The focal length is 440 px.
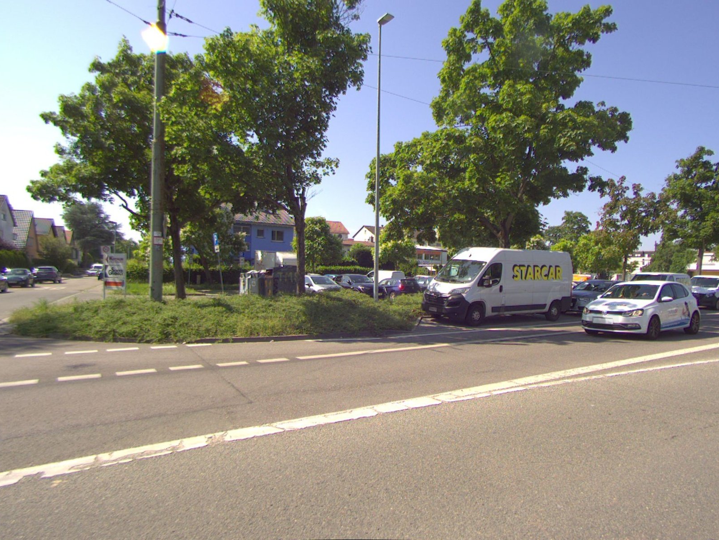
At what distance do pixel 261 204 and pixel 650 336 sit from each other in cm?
1538

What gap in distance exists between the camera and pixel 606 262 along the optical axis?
72.0 metres

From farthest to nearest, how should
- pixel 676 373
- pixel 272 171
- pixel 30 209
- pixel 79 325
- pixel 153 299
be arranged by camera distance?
pixel 30 209 → pixel 272 171 → pixel 153 299 → pixel 79 325 → pixel 676 373

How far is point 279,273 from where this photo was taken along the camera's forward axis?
20.5m

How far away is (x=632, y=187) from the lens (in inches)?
999

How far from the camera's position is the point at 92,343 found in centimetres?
881

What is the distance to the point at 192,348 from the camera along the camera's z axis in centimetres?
830

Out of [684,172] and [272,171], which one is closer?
[272,171]

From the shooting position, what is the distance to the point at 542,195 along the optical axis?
2278cm

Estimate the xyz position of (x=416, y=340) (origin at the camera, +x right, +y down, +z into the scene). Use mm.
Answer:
(1274, 1519, 9916)

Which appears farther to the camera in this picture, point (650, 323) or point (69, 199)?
point (69, 199)

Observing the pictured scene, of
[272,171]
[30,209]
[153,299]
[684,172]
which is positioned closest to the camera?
[153,299]

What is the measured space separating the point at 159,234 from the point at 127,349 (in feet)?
14.8

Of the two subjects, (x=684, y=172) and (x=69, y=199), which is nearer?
(x=69, y=199)

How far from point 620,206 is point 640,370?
71.2 ft

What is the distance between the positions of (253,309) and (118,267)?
703 cm

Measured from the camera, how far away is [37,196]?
54.3 feet

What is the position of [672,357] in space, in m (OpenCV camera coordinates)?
(5.62, 1.52, 7.96)

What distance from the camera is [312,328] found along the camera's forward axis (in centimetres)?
1086

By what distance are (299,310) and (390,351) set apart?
441 cm

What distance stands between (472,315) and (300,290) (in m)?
5.47

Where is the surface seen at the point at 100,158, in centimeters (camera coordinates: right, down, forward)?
(-984, -406, 1680)

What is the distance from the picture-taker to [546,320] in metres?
14.9
